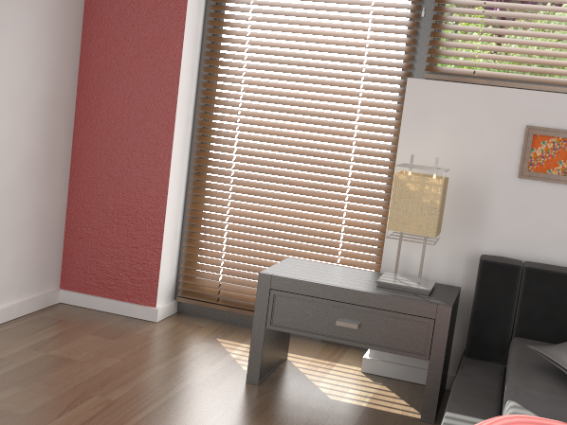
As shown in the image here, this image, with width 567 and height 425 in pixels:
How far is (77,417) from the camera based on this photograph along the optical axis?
2.60m

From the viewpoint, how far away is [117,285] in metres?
3.85

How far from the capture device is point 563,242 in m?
3.20

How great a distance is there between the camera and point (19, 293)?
142 inches

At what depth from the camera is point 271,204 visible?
379 centimetres

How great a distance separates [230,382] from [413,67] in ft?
5.04

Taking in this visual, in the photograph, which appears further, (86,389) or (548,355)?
(86,389)

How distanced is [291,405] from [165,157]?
1326 mm

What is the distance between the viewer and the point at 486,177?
3.26m

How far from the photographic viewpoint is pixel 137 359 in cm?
324

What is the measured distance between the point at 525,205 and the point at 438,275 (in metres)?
0.43

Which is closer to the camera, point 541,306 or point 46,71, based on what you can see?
point 541,306

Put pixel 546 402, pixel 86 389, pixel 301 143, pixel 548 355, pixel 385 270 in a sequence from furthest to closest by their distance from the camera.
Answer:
pixel 301 143
pixel 385 270
pixel 86 389
pixel 548 355
pixel 546 402

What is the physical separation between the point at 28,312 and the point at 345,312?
150 centimetres

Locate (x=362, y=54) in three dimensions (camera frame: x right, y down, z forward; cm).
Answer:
(34, -68, 362)

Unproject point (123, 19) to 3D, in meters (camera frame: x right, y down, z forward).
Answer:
(-0.71, -0.86, 3.72)

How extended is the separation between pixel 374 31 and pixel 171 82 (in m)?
0.90

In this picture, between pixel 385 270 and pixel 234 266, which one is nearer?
pixel 385 270

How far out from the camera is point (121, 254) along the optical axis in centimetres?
383

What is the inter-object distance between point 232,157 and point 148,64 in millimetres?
559

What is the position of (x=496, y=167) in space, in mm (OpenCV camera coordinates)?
(813, -174, 3243)

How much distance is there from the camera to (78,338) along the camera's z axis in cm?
341

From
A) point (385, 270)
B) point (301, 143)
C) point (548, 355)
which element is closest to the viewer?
point (548, 355)
